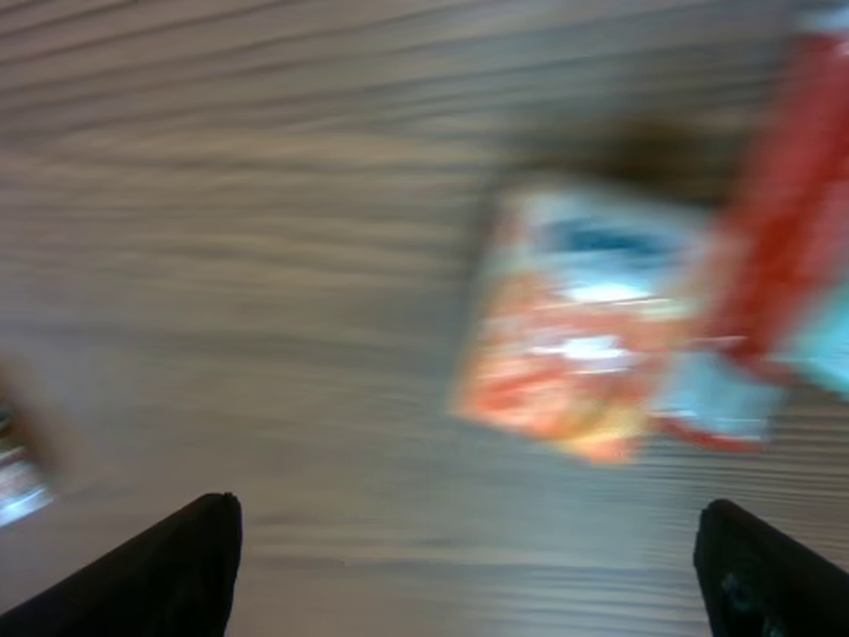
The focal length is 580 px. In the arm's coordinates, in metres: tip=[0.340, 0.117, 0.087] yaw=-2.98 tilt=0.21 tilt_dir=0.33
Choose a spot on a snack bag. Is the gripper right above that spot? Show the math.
Snack bag: at (602, 257)
Going straight down, the gripper lands at: (529, 321)
Offset right in the picture ≈ 0.018 m
Offset up in the picture ≈ 0.020 m
Picture right, in the arm's axes = (cos(yaw), sin(yaw)) = (cos(-2.98), sin(-2.98)) = (-0.987, -0.161)
Picture up, in the arm's axes = (-sin(yaw), cos(yaw)) = (0.161, -0.987)
Move = offset right · picture right + offset up · picture up = 0.018 · (-0.987, -0.161) + 0.020 · (0.161, -0.987) = (-0.015, -0.023) m
New position = tip + move = (0.340, 0.117) + (-0.015, -0.023) = (0.325, 0.094) m
Distance to move = √((-0.015)² + (-0.023)²) = 0.027 m
Lined up (within 0.02 m)? 0.027 ≥ 0.02, so no
